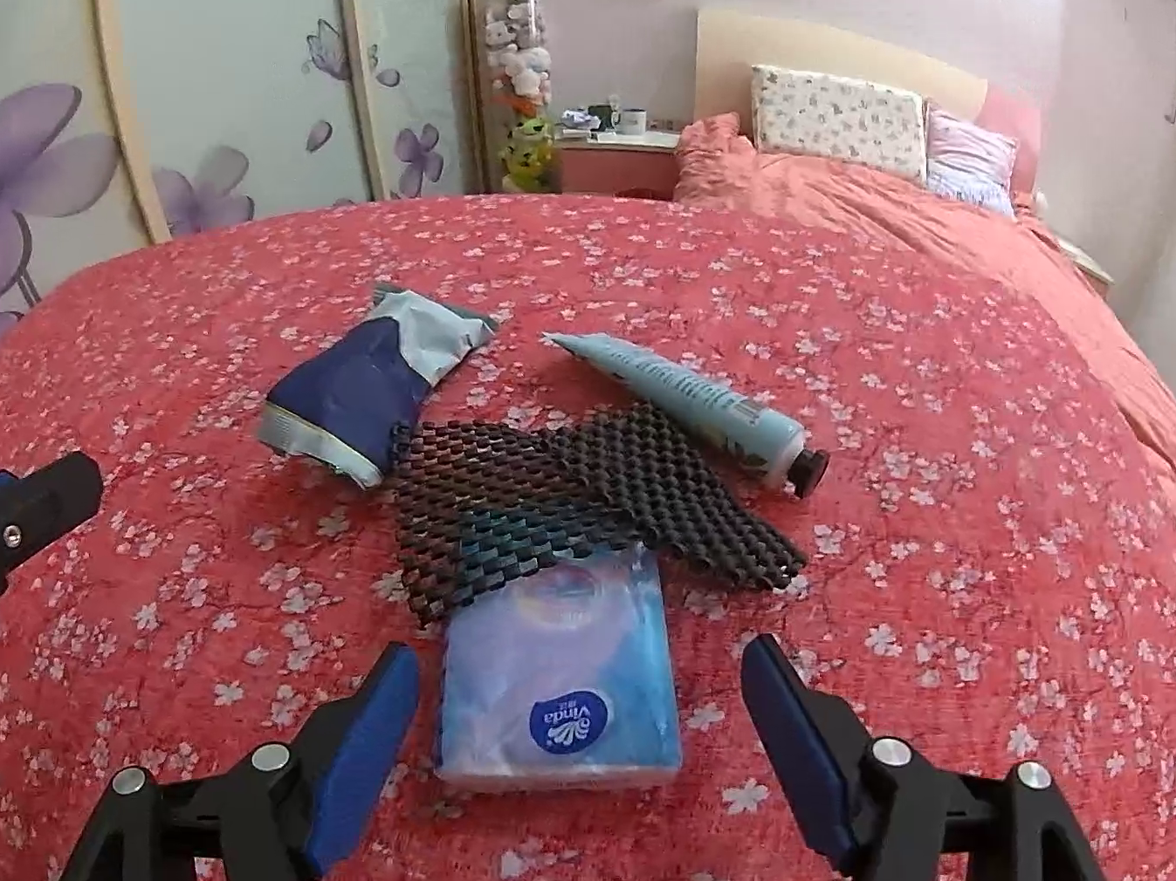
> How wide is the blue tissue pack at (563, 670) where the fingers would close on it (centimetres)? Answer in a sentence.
The real-world width of the blue tissue pack at (563, 670) is close to 5.2 cm.
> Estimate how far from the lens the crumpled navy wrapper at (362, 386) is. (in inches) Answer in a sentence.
The crumpled navy wrapper at (362, 386) sits 6.2 in from the camera.
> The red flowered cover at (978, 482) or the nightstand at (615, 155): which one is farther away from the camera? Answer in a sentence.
Checking the red flowered cover at (978, 482) against the nightstand at (615, 155), the farther from the camera turns out to be the nightstand.
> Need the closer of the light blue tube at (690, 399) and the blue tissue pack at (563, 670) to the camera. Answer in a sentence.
Between the light blue tube at (690, 399) and the blue tissue pack at (563, 670), the one that comes first in depth is the blue tissue pack.
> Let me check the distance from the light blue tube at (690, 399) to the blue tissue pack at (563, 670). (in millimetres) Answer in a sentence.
A string stretched from the light blue tube at (690, 399) to the blue tissue pack at (563, 670) would measure 101 mm.
